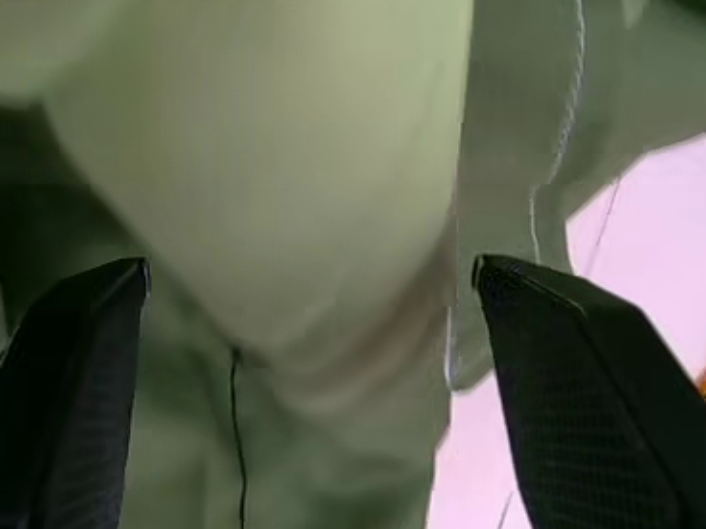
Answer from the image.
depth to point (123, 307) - 8.0 cm.
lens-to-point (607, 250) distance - 22.3 cm.
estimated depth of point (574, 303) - 8.4 cm.
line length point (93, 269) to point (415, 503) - 10.0 cm.
